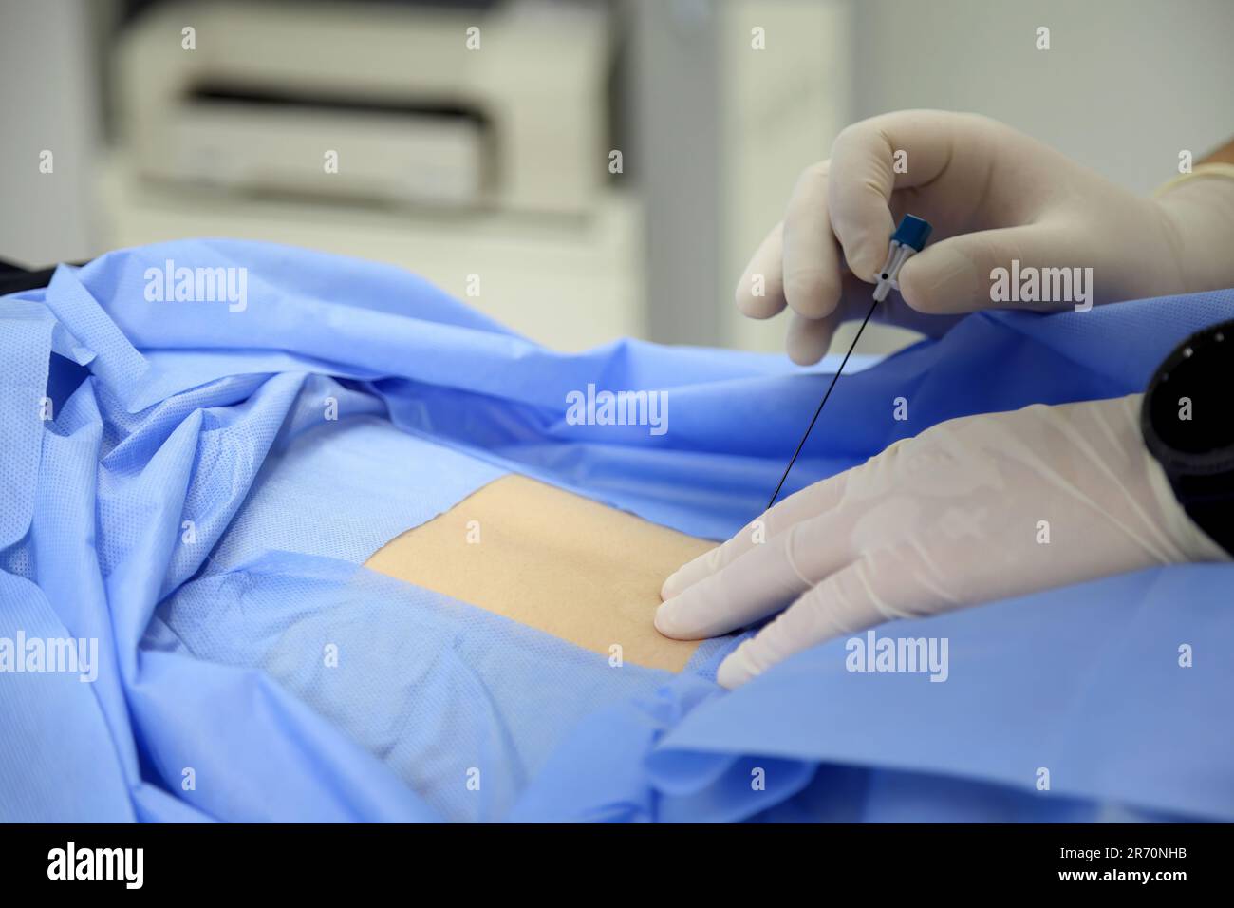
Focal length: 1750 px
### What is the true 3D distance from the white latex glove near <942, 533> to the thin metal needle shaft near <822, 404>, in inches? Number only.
4.3

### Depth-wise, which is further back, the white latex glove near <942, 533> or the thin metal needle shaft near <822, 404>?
thin metal needle shaft

